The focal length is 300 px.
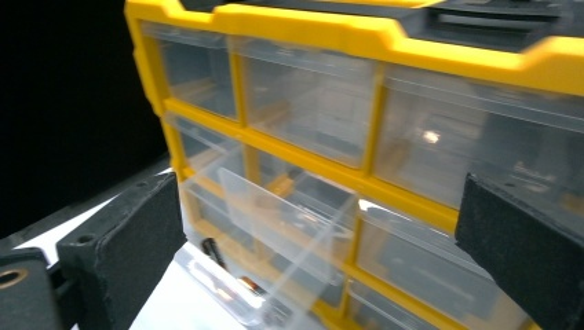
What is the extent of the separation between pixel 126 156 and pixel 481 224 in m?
1.486

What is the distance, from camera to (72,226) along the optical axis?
467 millimetres

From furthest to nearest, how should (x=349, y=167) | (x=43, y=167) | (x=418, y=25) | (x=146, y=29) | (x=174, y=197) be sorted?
1. (x=43, y=167)
2. (x=146, y=29)
3. (x=349, y=167)
4. (x=418, y=25)
5. (x=174, y=197)

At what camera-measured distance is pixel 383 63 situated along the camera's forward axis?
0.158m

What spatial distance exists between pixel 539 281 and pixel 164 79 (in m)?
0.340

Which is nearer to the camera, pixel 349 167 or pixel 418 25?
pixel 418 25

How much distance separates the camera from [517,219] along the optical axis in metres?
0.073

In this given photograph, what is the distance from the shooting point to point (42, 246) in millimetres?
436

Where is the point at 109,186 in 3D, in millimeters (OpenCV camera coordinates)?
(-833, 99, 1362)

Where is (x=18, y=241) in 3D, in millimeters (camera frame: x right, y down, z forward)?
(-1106, 311, 1206)

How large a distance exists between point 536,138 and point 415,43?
0.233ft

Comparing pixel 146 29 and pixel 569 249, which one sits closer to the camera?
pixel 569 249

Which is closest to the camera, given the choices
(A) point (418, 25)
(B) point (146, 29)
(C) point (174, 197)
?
(C) point (174, 197)

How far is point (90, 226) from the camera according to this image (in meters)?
0.065

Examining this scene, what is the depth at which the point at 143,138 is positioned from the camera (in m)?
1.360

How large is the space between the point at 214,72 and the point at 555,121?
23.7 centimetres

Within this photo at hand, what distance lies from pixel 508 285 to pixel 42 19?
3.853ft

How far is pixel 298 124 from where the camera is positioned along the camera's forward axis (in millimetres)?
231

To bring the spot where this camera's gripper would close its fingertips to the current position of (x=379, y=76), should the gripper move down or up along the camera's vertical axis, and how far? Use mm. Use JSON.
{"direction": "up", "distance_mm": 55}

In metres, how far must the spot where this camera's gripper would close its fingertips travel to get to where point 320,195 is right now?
0.138

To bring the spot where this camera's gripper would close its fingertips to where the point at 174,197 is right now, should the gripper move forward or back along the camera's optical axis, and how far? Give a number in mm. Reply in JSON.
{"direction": "back", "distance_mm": 24}

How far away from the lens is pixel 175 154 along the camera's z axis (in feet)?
1.221

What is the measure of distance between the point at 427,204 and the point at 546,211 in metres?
0.121

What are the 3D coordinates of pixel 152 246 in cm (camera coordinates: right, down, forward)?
(-3.6, 2.2, 7.8)

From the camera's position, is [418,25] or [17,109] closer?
[418,25]

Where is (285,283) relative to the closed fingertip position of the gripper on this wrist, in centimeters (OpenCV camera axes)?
(-1.2, 6.1, 5.7)

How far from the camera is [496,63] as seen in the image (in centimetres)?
12.5
